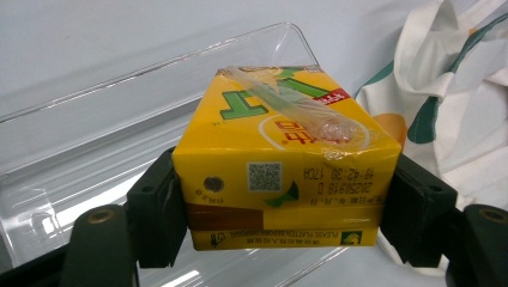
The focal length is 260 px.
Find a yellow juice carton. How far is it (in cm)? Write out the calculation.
Location: (284, 189)
Edges: (174, 160), (398, 154)
Span in the image = √((398 − 174)² + (160 − 154)²) = 224 px
Physical span ≈ 6.3 cm
Depth = focal length × physical span / span in the image = 260 × 6.3 / 224 = 7.3 cm
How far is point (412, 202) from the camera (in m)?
0.07
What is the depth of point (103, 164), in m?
0.22
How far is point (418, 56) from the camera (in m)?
0.28
